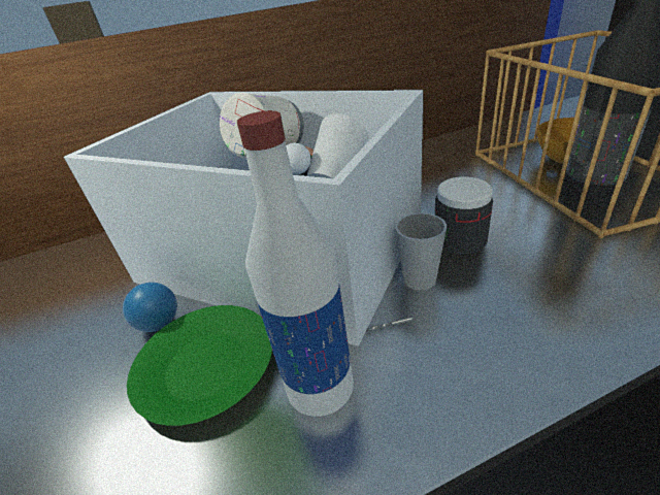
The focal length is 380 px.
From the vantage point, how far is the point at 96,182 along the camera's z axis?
0.51 metres

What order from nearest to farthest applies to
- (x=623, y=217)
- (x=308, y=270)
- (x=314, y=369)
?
1. (x=308, y=270)
2. (x=314, y=369)
3. (x=623, y=217)

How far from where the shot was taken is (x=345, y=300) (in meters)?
0.43

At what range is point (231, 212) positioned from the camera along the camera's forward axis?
42.5cm

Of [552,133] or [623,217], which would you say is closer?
[623,217]

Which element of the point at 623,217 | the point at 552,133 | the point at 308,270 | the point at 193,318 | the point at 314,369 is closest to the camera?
the point at 308,270

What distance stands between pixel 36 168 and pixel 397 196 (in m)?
0.86

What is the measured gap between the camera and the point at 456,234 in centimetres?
56.1

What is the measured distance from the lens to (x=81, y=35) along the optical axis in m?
2.21

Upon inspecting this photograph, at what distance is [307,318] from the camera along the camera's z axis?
1.037ft

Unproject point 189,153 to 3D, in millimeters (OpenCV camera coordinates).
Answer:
(-251, -168, 680)

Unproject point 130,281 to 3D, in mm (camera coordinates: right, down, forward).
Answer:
(-333, 56, 635)

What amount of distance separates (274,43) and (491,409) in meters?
0.92

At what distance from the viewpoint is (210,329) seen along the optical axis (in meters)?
0.51

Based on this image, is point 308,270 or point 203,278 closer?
point 308,270

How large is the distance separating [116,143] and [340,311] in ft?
1.43

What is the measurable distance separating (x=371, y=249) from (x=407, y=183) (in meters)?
0.16

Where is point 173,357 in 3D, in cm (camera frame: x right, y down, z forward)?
(-19.9, 14.0, 48.4)

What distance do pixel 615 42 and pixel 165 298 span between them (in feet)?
2.33

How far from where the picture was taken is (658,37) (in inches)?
19.89

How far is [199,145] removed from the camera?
69.9 cm

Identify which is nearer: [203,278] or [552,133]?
[203,278]

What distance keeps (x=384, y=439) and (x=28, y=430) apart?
397 mm
